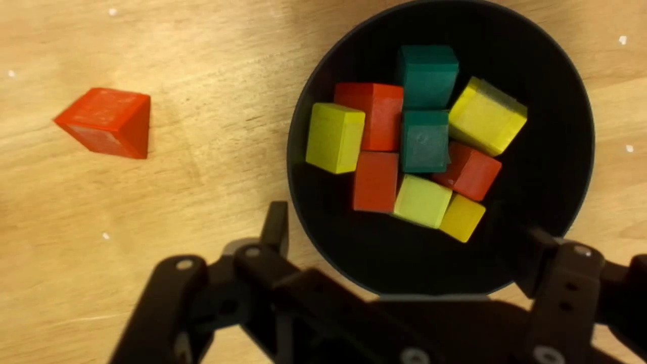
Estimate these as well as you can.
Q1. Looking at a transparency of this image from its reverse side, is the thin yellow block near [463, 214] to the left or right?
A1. left

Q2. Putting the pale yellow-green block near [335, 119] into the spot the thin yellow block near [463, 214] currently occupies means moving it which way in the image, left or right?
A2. right

